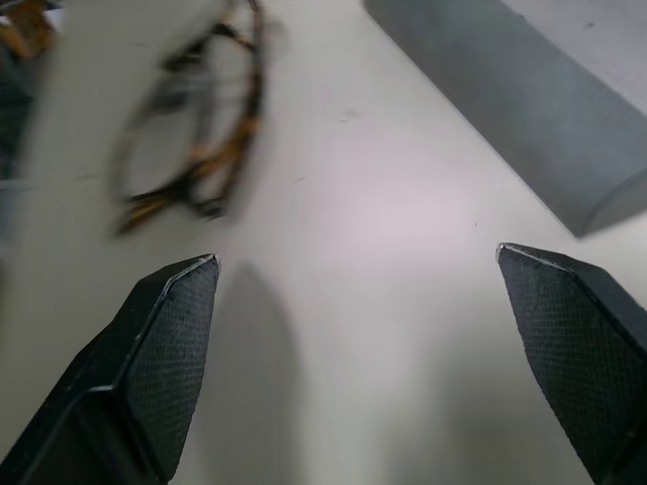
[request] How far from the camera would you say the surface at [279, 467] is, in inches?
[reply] About 3.5 in.
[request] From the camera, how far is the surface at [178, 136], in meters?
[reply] About 0.153 m.
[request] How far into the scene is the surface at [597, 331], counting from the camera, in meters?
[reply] About 0.065 m.
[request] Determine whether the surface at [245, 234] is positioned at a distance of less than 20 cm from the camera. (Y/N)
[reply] Y.
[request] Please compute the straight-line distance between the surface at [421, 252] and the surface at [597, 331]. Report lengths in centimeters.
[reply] About 5.7 cm.
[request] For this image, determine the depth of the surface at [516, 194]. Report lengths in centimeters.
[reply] About 12.8 cm.
